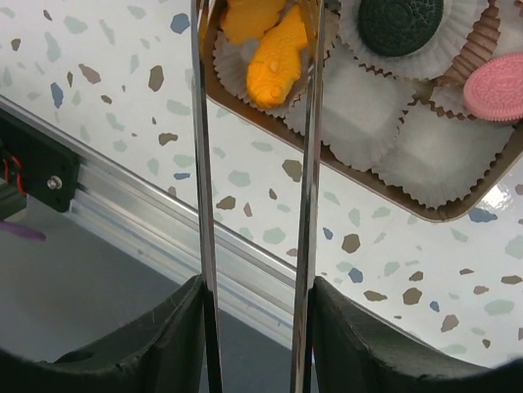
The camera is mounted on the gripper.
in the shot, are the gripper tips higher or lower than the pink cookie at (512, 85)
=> Lower.
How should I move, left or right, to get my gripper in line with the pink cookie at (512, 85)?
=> Right.
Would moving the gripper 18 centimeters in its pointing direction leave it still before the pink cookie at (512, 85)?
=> Nope.
